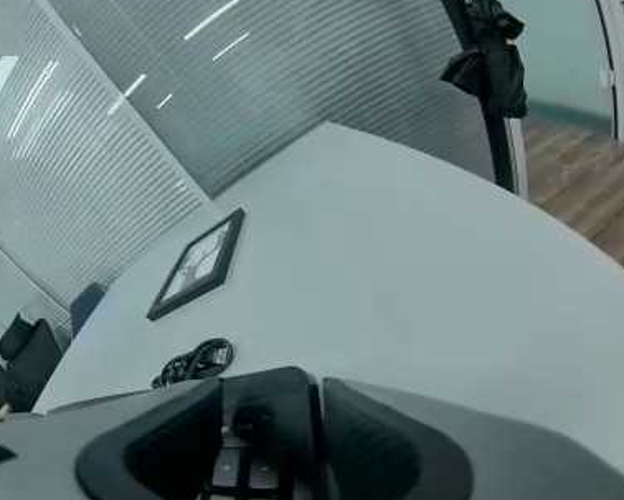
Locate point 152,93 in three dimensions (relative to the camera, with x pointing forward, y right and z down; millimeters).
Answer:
(558, -445, -469)

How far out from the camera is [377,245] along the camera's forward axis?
19.1 centimetres

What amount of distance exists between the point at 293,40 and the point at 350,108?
248mm

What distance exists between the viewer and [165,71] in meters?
0.535

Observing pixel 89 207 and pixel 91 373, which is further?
pixel 89 207

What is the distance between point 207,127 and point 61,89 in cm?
52.7

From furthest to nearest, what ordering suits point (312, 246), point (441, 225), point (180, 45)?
point (180, 45) → point (312, 246) → point (441, 225)

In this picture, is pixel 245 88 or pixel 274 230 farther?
pixel 245 88

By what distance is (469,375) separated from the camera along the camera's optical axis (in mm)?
95

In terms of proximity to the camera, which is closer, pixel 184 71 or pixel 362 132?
pixel 362 132

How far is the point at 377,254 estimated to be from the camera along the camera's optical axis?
0.183 meters

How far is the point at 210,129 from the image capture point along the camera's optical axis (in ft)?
2.132

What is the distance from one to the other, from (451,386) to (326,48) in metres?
0.776

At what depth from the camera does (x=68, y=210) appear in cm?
66.8

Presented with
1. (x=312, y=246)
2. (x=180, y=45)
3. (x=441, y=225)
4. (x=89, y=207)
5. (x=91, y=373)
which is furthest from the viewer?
(x=89, y=207)

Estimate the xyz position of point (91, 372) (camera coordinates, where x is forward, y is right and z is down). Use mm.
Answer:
(292, -368, 212)

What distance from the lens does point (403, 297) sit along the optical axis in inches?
5.65

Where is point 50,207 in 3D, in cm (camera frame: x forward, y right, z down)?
(64.1, -101.3, -18.3)

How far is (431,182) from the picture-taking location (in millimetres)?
210

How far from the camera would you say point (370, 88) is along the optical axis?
0.650 m

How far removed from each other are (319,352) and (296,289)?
6.6 centimetres

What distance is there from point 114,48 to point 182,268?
71.2 cm

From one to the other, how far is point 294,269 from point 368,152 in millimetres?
213
